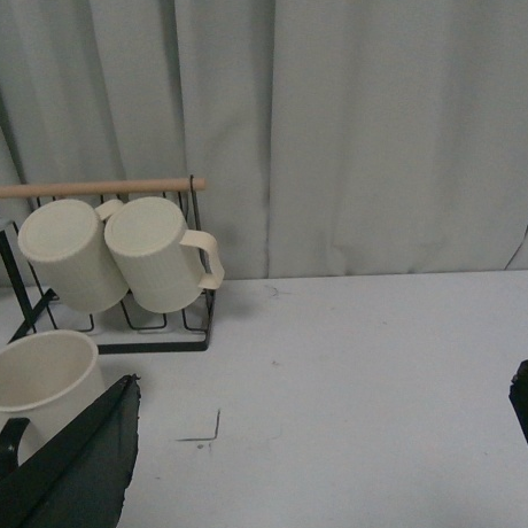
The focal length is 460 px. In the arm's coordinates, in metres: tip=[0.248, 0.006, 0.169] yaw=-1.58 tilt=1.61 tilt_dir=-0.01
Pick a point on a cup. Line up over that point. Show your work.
Cup: pixel (61, 235)
Going straight down, the gripper lands: below the image
Gap right in the image ≈ -0.202 m
Gap up in the image ≈ 0.301 m
Image right, in the arm's axes = (cos(yaw), sin(yaw)) = (cos(-1.58), sin(-1.58)) = (-0.009, -1.000)
Image up, in the arm's axes = (-sin(yaw), cos(yaw)) = (1.000, -0.009)
Move = gap right × image right + gap up × image up = -0.202 × (-0.009, -1.000) + 0.301 × (1.000, -0.009) = (0.303, 0.199) m
Goal = tip + move = (0.248, 0.006) + (0.303, 0.199) = (0.551, 0.205) m
Distance to move = √(0.303² + 0.199²) = 0.363 m
Lined up to begin with (within 0.02 m)? 0.363 ≥ 0.02, so no
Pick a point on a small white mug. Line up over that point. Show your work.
Small white mug: pixel (44, 378)
Going straight down, the gripper lands: below the image
Gap right in the image ≈ -0.219 m
Gap up in the image ≈ 0.237 m
Image right, in the arm's axes = (cos(yaw), sin(yaw)) = (cos(-1.58), sin(-1.58)) = (-0.009, -1.000)
Image up, in the arm's axes = (-sin(yaw), cos(yaw)) = (1.000, -0.009)
Move = gap right × image right + gap up × image up = -0.219 × (-0.009, -1.000) + 0.237 × (1.000, -0.009) = (0.239, 0.217) m
Goal = tip + move = (0.248, 0.006) + (0.239, 0.217) = (0.487, 0.223) m
Distance to move = √(0.239² + 0.217²) = 0.323 m
Lined up to begin with (within 0.02 m)? 0.323 ≥ 0.02, so no
